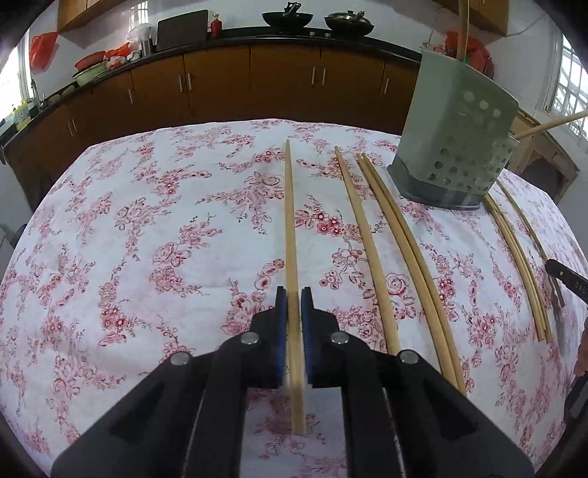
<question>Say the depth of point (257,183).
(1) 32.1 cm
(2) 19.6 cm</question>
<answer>(2) 19.6 cm</answer>
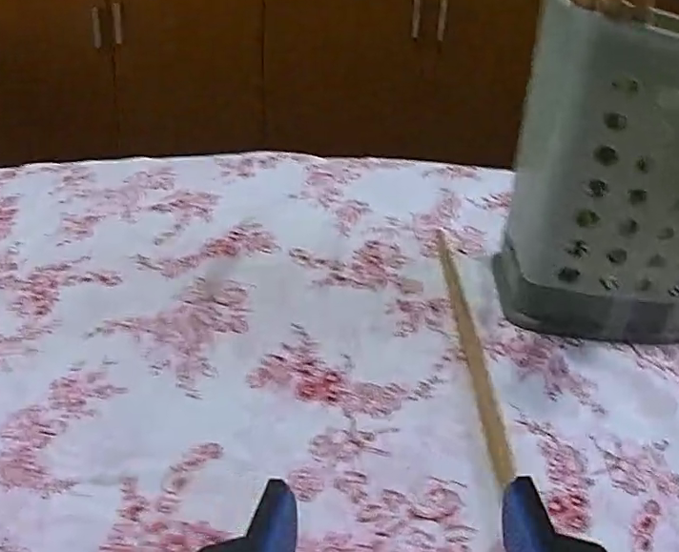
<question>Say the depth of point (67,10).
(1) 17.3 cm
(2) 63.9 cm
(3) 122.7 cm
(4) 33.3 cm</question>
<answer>(3) 122.7 cm</answer>
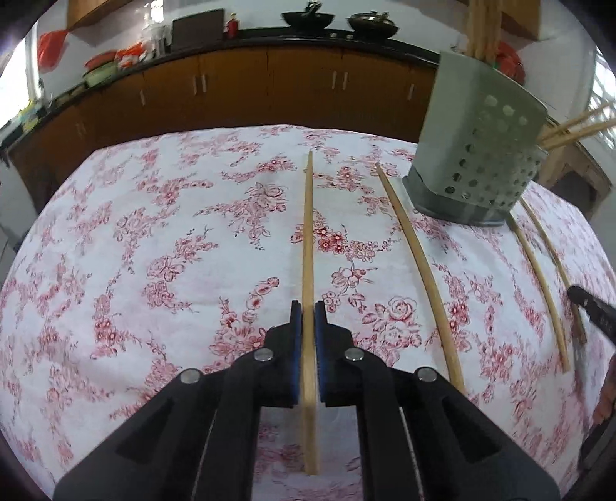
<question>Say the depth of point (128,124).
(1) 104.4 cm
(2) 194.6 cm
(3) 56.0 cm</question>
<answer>(1) 104.4 cm</answer>
